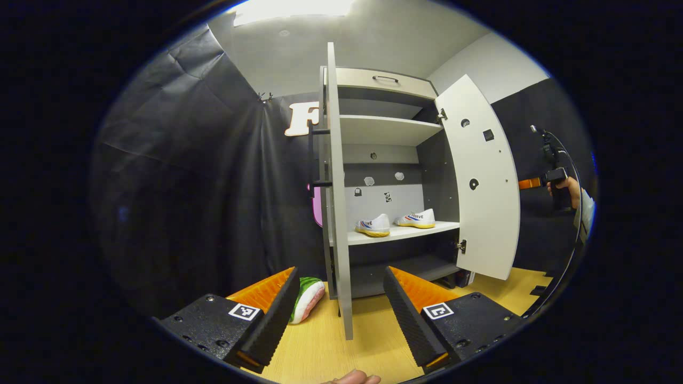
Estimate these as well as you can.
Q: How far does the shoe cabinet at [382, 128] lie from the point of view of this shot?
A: 60.9 centimeters
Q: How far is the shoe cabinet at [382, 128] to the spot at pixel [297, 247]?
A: 81.4 centimeters
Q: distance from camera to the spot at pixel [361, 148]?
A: 76.2 centimeters
